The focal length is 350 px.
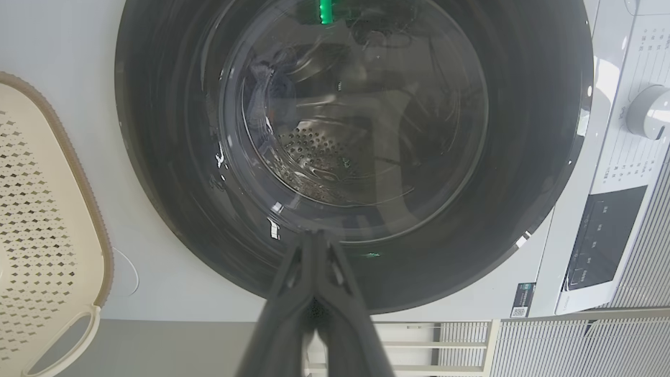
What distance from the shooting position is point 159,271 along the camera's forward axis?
49.8cm

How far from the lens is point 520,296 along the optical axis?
18.76 inches

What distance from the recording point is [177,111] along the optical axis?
39.5 cm

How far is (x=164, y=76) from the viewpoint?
379 mm

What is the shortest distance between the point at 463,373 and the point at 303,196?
130.2cm

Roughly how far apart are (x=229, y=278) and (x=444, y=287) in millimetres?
276

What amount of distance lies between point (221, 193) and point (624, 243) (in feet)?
1.933

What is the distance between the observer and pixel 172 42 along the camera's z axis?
1.202 feet

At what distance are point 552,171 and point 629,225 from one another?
10.16 inches

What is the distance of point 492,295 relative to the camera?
0.475 meters

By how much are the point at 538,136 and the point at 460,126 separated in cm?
8.3

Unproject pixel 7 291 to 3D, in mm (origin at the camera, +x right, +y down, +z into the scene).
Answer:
(-397, 124, 390)

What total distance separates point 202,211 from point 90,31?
243 mm

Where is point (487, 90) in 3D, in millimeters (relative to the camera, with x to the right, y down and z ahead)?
(163, -106, 384)

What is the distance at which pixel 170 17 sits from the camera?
357 mm

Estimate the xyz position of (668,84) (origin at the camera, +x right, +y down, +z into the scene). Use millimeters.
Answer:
(409, -128, 426)

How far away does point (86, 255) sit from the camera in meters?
0.427

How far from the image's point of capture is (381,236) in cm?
46.9
